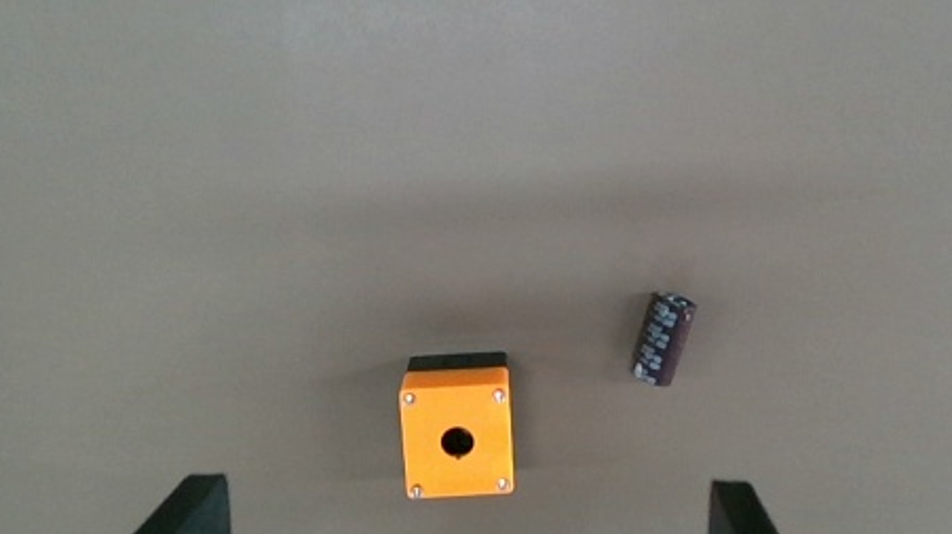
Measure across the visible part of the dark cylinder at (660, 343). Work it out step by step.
True size ≈ 6.6 cm
Opposite edges: (649, 382), (675, 293)
Size in the image = √((675 − 649)² + (382 − 293)²) = 93 px
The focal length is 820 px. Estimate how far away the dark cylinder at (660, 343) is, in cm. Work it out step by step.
Distance from the camera = focal length × true size ÷ size in the image = 820 × 6.6 ÷ 93 = 58.2 cm
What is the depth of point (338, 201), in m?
0.571
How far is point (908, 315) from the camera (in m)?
0.605
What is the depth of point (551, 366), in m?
0.601
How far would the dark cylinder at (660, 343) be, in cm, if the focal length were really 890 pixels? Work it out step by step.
Distance from the camera = focal length × true size ÷ size in the image = 890 × 6.6 ÷ 93 = 63.2 cm
